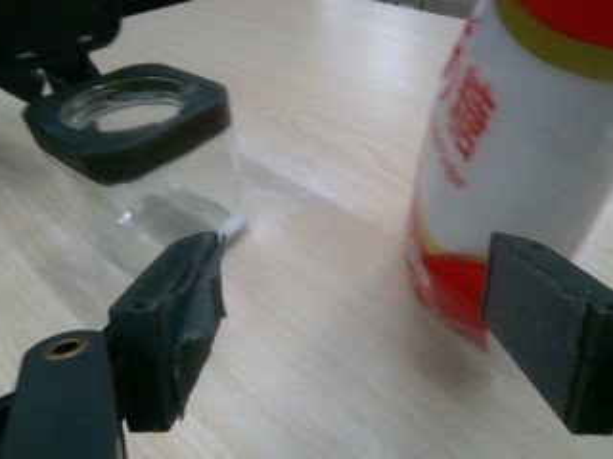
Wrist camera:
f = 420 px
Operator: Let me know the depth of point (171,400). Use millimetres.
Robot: Approximately 71 mm
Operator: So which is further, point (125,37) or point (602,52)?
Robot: Point (125,37)
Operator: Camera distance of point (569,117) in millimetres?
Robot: Approximately 96 mm
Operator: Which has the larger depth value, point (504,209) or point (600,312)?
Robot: Point (504,209)
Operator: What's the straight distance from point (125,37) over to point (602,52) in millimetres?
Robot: Approximately 536 mm
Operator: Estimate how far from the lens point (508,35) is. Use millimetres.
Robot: Approximately 103 mm
